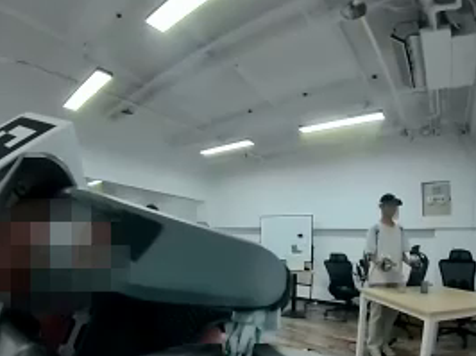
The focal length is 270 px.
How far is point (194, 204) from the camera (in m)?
6.959
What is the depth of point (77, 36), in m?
3.022
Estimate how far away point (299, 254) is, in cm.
430.1
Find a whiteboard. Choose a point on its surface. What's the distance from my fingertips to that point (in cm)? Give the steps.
Where the fingertips would meet: at (217, 338), depth ≈ 10.7 cm
Whiteboard: at (285, 235), depth ≈ 542.7 cm
Forward = object depth − fingertip depth = 542.7 − 10.7 = 532.0 cm
Right of the fingertips ≈ 105.5 cm
Down from the fingertips ≈ 42.2 cm
Distance = √(forward² + right² + down²) = √(532.0² + 105.5² + 42.2²) = 544.0 cm
